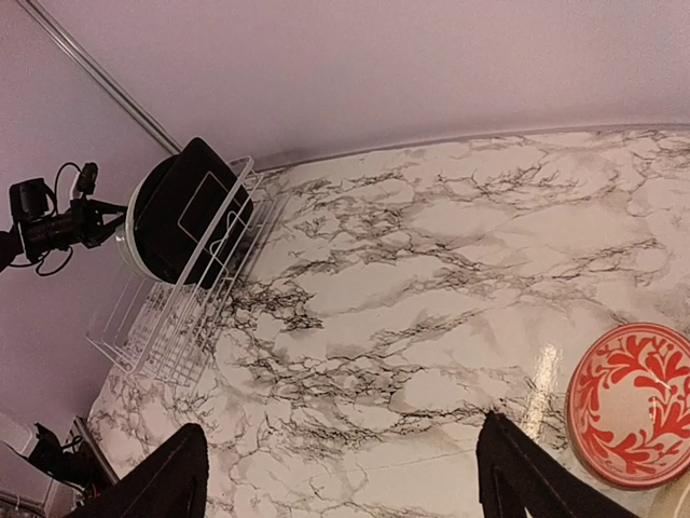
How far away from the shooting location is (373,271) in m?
0.473

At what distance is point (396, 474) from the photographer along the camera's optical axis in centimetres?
31.0

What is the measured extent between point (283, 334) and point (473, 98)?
427 mm

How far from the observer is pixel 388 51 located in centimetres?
46.3

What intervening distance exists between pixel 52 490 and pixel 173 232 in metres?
0.755

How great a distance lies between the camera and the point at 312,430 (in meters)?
0.387

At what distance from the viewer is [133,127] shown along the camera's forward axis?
0.825 metres

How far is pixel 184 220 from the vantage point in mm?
520

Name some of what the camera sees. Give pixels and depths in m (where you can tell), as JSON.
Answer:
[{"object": "rack", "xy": [162, 324]}, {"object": "bowl", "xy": [631, 399], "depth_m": 0.209}]

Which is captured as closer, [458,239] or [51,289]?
[458,239]

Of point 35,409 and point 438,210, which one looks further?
point 35,409

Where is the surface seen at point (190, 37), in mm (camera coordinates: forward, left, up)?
(557, 262, 395)

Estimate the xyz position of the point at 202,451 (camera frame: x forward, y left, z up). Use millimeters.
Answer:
(92, 38, -56)

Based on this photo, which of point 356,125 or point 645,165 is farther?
point 356,125

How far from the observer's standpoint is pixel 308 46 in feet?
1.660

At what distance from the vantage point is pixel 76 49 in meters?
0.658

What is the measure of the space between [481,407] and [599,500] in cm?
28.6

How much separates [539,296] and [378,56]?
38.2 centimetres
